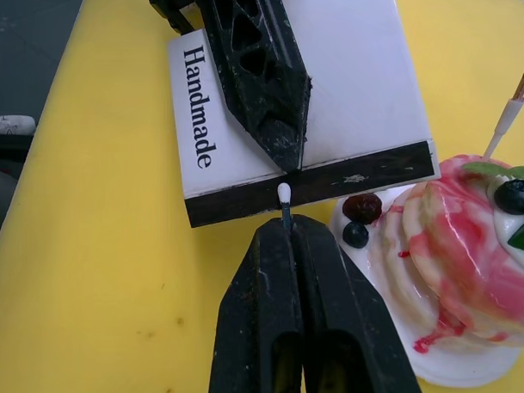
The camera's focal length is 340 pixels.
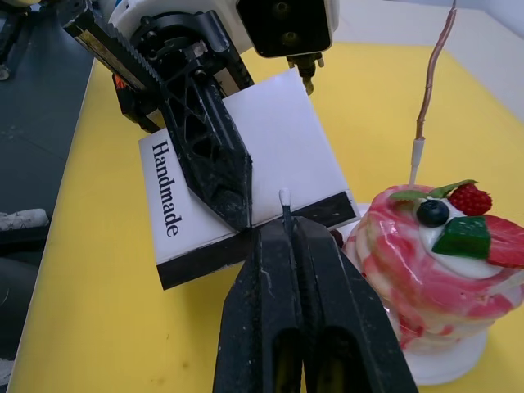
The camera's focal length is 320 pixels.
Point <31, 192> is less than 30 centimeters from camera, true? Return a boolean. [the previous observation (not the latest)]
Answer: true
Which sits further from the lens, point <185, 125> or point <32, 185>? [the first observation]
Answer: point <32, 185>
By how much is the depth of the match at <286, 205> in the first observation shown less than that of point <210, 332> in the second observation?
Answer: 7.3 centimeters
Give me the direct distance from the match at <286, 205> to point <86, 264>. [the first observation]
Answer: around 10.1 centimeters
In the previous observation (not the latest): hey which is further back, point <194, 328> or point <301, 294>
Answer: point <194, 328>
